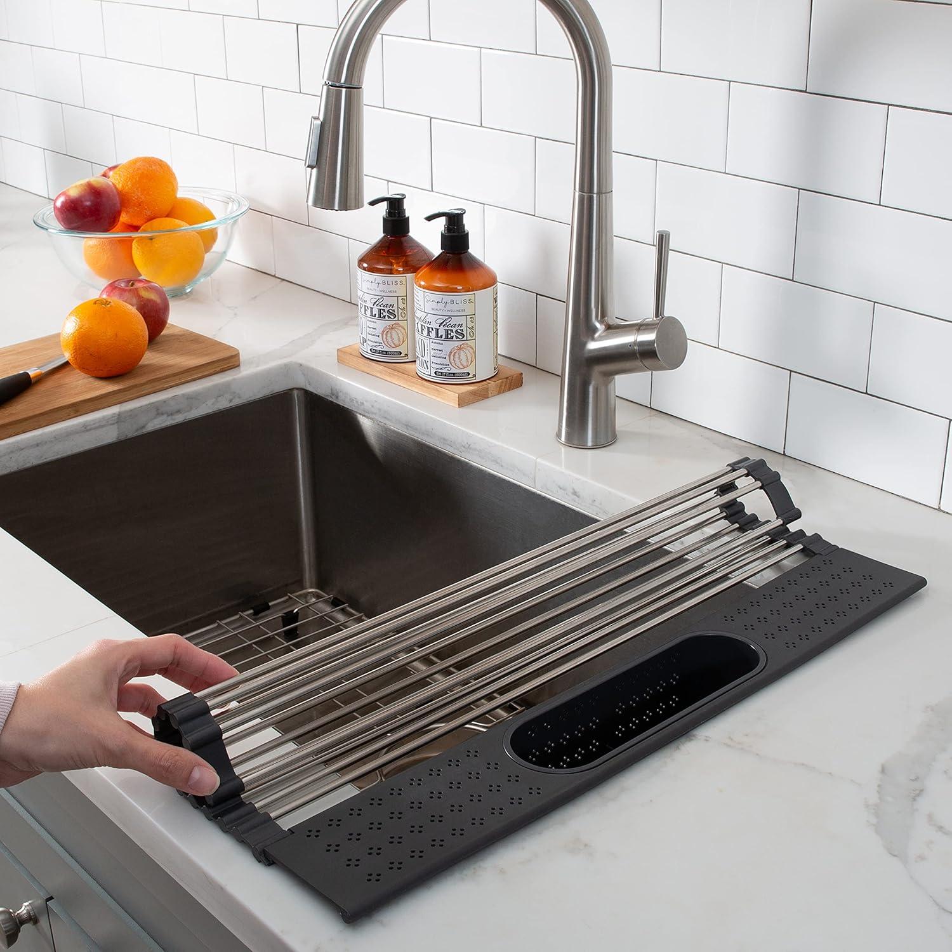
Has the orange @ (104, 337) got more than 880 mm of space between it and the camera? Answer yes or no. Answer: yes
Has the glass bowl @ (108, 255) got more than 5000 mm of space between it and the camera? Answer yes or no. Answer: no
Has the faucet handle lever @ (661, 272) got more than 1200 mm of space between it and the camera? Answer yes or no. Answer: yes
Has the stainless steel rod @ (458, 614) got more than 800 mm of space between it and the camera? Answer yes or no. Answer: yes
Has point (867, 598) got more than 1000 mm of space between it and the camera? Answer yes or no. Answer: yes
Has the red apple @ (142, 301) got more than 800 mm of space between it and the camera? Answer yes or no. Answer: yes
